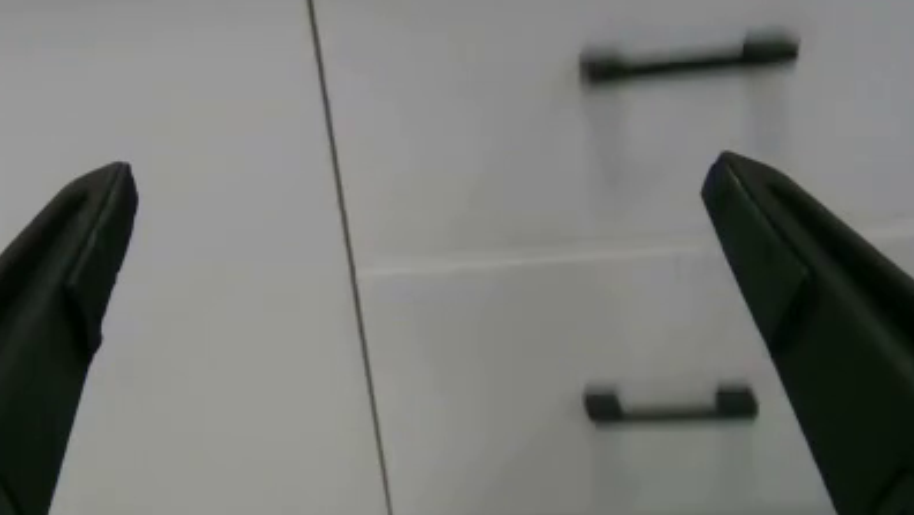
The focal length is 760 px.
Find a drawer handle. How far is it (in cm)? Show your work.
Pixel: (772, 47)
Opposite edges: (580, 69), (798, 46)
Size in pixels = sqrt((798 - 580)**2 + (69 - 46)**2) = 219 px
Real size ~ 10.7 cm
Distance from the camera = focal length * real size / size in pixels = 760 * 10.7 / 219 = 37.1 cm
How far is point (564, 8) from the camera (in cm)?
37.8
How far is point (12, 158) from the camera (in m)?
0.433
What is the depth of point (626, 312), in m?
0.451
